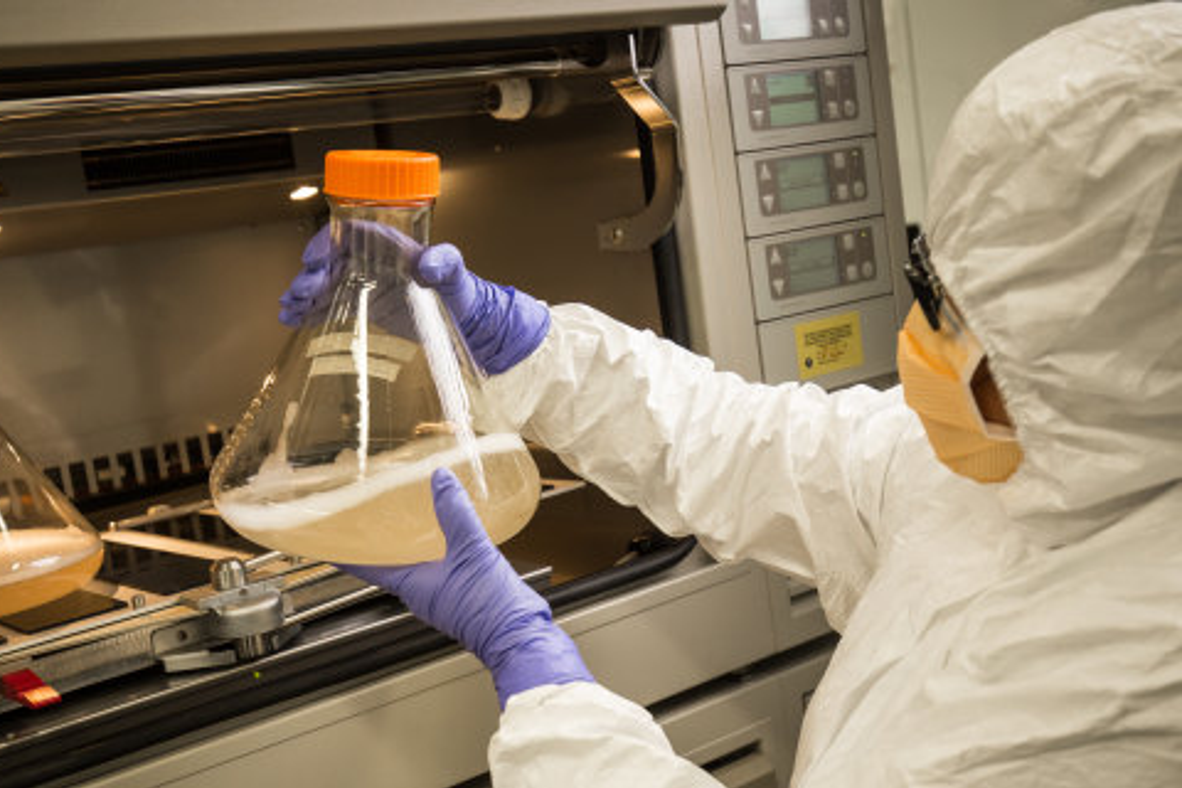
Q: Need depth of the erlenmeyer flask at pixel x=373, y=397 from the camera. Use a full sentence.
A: The camera sees the erlenmeyer flask at pixel x=373, y=397 at a depth of 1.19 m.
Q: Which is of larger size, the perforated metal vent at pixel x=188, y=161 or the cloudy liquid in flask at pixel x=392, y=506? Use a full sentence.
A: Between the perforated metal vent at pixel x=188, y=161 and the cloudy liquid in flask at pixel x=392, y=506, the one that would be longer end to end is the cloudy liquid in flask.
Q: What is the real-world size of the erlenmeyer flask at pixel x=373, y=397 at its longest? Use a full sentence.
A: Measured along its longest side, the erlenmeyer flask at pixel x=373, y=397 is about 0.26 m.
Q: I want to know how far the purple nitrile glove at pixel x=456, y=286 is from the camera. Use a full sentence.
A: The camera sees the purple nitrile glove at pixel x=456, y=286 at a depth of 1.31 m.
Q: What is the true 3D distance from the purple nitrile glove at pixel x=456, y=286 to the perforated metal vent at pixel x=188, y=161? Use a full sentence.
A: The purple nitrile glove at pixel x=456, y=286 and the perforated metal vent at pixel x=188, y=161 are 0.30 m apart.
